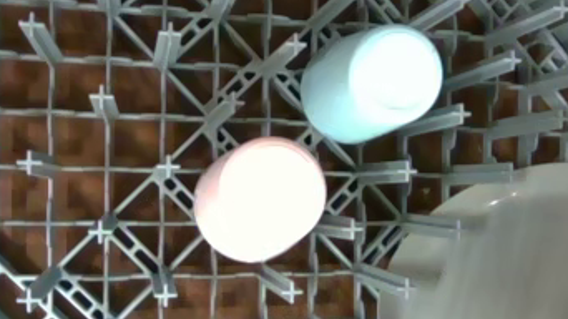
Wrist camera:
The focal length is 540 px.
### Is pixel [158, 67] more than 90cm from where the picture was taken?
no

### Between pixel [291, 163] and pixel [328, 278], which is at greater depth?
pixel [328, 278]

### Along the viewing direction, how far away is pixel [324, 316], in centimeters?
roughly 41cm

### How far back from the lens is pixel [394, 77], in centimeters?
roughly 32cm

